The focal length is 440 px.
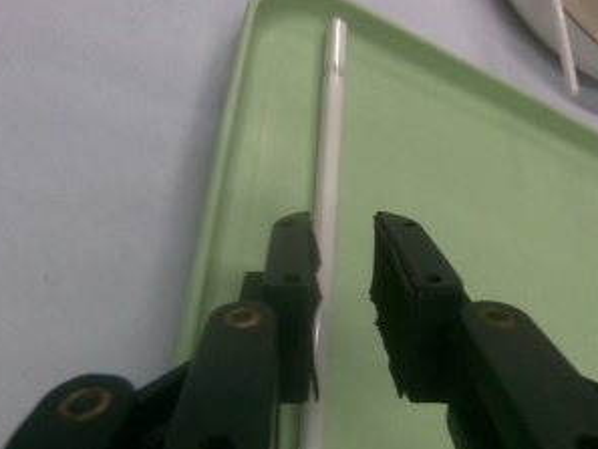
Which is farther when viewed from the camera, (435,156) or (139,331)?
(435,156)

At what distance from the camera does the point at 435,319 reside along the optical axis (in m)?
0.075

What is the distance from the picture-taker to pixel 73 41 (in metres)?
0.131

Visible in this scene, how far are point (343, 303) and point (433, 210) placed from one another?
60 millimetres

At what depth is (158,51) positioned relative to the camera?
141mm

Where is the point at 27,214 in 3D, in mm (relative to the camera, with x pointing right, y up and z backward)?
(-67, 2, -107)

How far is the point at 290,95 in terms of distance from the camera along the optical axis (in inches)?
6.19

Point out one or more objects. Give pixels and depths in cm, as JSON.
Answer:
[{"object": "stick", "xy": [331, 143], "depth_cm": 15.6}]

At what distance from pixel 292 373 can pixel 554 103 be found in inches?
10.45

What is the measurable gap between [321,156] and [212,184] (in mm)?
49

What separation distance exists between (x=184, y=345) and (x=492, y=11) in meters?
0.280

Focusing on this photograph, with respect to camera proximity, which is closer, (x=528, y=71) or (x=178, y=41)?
(x=178, y=41)

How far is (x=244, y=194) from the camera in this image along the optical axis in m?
0.132

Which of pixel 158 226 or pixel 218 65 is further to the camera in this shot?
pixel 218 65

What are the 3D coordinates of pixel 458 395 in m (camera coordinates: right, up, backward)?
(0.026, -0.028, -0.072)

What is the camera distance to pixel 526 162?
0.703 ft

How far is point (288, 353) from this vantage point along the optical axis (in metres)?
0.075

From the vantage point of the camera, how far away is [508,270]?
7.00 inches
